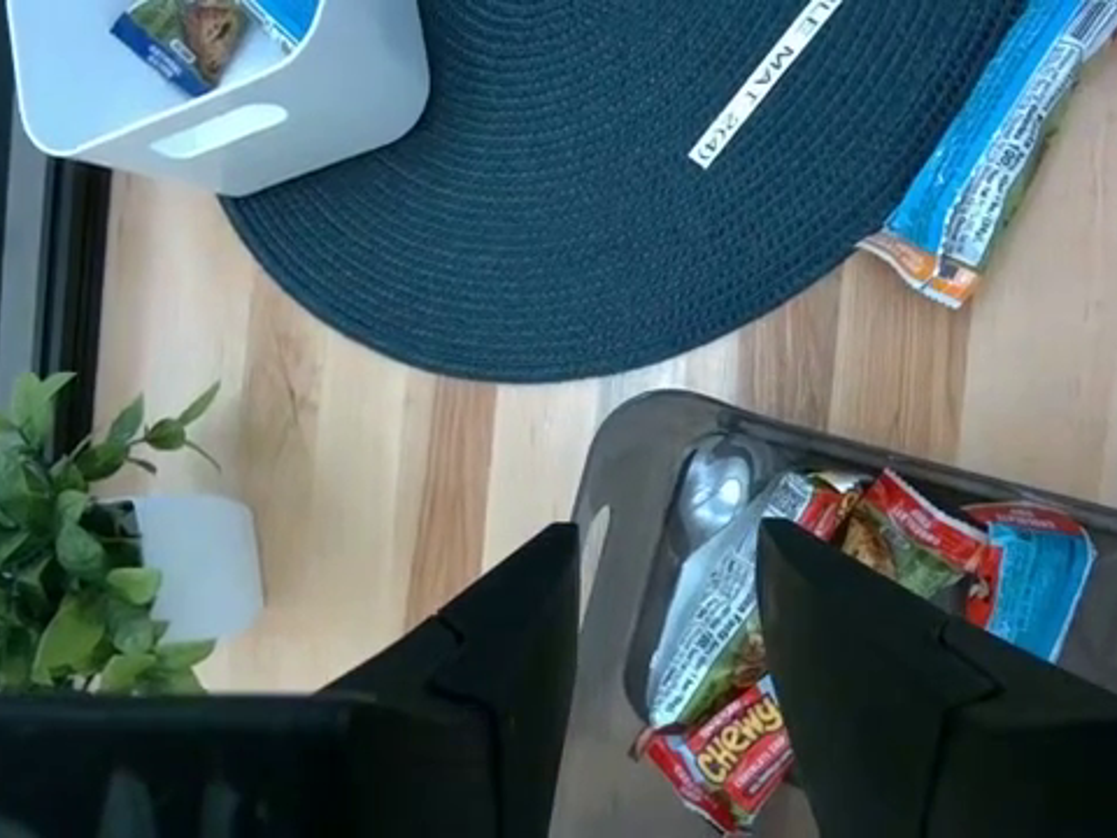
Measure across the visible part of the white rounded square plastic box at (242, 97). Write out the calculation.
Actual size ≈ 15.3 cm
Edges: (17, 97), (424, 97)
Size in pixels = 424 - 17 = 407 px
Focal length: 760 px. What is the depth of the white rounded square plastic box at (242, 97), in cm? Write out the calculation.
Depth = focal length × actual size / size in pixels = 760 × 15.3 / 407 = 28.6 cm
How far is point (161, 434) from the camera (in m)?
0.314
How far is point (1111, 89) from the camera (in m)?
0.245
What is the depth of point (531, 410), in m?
0.306
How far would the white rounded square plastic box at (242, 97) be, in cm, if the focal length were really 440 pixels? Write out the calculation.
Depth = focal length × actual size / size in pixels = 440 × 15.3 / 407 = 16.5 cm
